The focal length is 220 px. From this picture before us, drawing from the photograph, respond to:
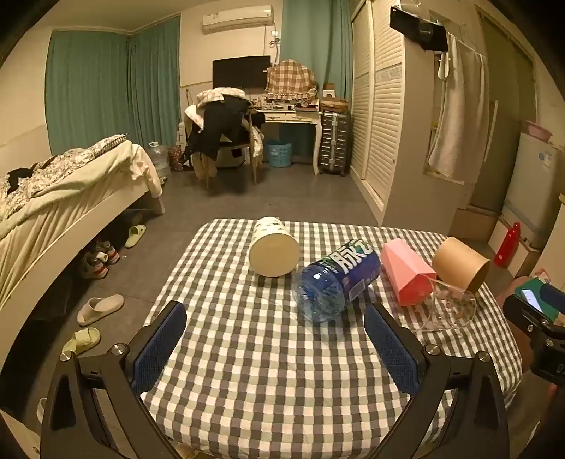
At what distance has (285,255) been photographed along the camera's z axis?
30.1 cm

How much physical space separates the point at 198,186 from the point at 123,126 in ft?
6.643

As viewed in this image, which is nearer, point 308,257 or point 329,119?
point 308,257

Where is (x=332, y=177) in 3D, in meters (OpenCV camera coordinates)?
(0.645, -0.723, 2.290)

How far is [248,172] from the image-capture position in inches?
92.12

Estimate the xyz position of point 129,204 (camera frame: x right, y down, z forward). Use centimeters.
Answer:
(-94.0, -24.1, 117.5)

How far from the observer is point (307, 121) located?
2003 mm

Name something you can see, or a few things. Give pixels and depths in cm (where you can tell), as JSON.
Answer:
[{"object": "grey-and-white checked tablecloth", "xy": [265, 371], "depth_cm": 19.7}, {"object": "bed", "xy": [70, 198]}]

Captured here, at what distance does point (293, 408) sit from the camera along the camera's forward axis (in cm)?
16.2

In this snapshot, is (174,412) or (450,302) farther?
(450,302)

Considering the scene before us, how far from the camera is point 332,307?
0.225m

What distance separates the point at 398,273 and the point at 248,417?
0.832ft

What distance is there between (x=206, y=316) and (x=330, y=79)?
2803 mm

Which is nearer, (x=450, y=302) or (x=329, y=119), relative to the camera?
(x=450, y=302)

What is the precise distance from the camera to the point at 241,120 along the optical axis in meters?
1.396

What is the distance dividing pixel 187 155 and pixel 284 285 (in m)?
1.900

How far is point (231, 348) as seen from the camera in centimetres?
22.0

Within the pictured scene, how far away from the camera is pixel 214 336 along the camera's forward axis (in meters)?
0.231
